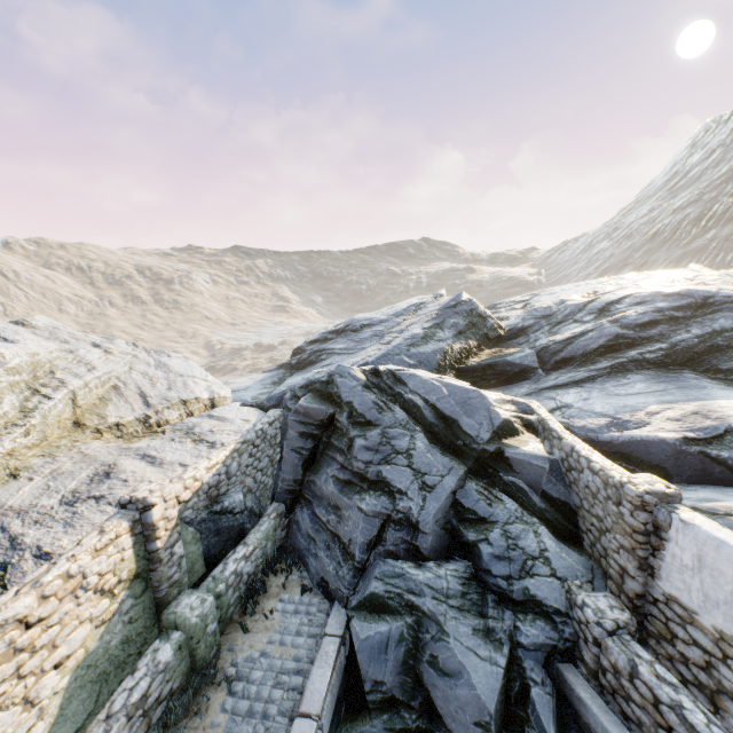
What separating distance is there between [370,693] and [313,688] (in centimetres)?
103

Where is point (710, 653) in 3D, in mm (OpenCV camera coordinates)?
(4860, 4052, 5176)

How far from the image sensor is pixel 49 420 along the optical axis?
34.8 ft

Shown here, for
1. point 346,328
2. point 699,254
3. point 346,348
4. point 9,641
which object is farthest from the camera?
point 699,254

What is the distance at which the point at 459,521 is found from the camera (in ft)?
26.0

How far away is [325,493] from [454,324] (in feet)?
29.9

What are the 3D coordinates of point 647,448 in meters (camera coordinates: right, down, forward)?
(7.17, 2.09, 9.35)

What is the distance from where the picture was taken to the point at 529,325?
17703mm

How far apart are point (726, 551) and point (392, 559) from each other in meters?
5.28

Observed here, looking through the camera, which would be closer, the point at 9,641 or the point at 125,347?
the point at 9,641

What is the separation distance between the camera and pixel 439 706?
245 inches

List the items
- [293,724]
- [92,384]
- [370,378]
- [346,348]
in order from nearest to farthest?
1. [293,724]
2. [370,378]
3. [92,384]
4. [346,348]

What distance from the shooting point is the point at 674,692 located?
16.4 feet

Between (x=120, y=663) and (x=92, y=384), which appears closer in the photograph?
(x=120, y=663)

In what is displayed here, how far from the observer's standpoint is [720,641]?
5.04 meters

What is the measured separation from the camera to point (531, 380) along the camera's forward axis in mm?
14359

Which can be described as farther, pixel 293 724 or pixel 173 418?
pixel 173 418

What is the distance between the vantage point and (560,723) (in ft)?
20.6

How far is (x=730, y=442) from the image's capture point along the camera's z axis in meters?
8.82

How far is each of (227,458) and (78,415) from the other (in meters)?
6.25

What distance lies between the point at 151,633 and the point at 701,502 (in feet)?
36.9

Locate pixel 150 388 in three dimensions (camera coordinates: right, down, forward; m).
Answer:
(-8.44, 0.87, 14.32)

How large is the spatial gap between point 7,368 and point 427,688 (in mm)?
14016
